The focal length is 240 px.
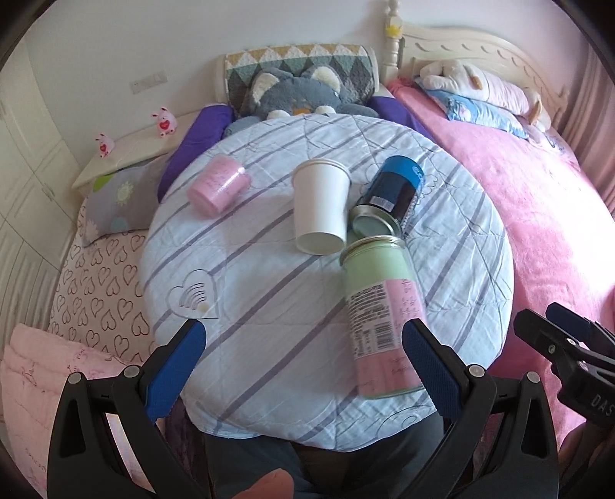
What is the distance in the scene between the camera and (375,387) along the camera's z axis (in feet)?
0.468

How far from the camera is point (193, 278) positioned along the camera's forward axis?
252mm

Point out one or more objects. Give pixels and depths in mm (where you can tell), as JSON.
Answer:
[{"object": "grey plush toy", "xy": [300, 96], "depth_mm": 769}, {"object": "round quilt-covered table", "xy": [270, 307], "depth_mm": 232}, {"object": "blue can", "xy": [393, 190], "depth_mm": 233}, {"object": "green-and-pink can", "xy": [380, 314], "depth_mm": 164}, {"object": "heart-print cover", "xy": [104, 291], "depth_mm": 718}, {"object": "pink bed", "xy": [537, 215]}]

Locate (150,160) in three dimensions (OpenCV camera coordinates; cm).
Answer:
(-73.4, -44.8, 90.9)

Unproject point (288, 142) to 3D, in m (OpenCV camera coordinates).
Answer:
(-0.024, -0.197, 0.390)

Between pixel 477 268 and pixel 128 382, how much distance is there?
0.332 m

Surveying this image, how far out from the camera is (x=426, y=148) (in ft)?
1.219

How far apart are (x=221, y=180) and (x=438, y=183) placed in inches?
12.62

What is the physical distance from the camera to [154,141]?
95.7 cm

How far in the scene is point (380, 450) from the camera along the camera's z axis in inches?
10.78

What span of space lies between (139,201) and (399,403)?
3.477ft

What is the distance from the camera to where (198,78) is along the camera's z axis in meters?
0.907

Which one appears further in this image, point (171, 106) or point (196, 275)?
point (171, 106)

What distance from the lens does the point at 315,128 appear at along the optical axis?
41.3cm

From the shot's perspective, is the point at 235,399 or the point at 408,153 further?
the point at 408,153

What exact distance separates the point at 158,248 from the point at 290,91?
79.7 cm

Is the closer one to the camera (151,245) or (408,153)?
(151,245)

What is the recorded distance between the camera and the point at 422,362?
0.277ft
